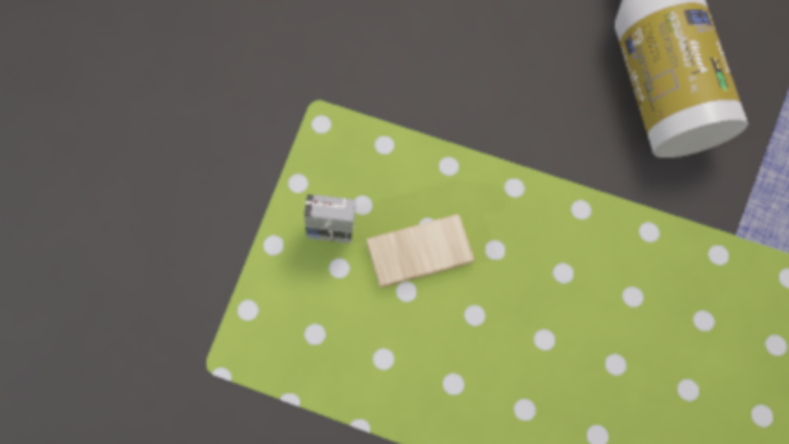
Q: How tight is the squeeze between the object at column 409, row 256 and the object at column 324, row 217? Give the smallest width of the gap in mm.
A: 11 mm
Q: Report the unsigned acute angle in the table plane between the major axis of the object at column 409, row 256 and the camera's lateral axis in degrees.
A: 17°
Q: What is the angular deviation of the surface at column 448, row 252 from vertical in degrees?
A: 90°
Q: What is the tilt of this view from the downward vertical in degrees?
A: 18°
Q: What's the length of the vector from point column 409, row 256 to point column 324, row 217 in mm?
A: 80 mm
